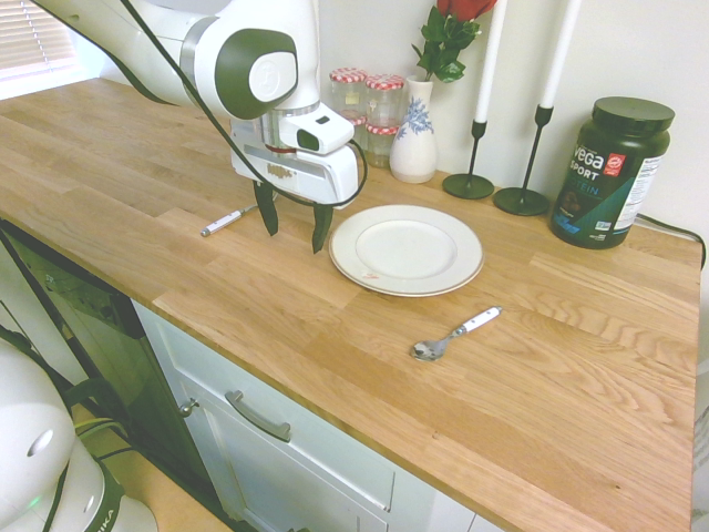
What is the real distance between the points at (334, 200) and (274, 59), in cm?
18.9
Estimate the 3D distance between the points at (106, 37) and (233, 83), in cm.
12.5
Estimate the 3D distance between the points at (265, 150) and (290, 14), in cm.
18.2
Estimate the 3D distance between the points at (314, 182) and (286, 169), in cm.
4.6
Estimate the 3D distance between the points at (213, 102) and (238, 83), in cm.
3.8
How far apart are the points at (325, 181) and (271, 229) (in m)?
0.164
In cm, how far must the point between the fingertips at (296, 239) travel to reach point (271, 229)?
4.2
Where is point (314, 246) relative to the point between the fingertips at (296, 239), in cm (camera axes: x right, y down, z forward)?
3.1, 1.2, -3.2
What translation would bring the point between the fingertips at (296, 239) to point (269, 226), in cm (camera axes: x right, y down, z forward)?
-4.2, -2.1, 0.0
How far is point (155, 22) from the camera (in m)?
0.436
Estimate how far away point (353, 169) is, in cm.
56.1
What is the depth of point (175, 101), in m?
0.469
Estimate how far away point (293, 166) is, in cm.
57.9
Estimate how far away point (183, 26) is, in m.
0.424
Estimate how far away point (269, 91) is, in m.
0.440
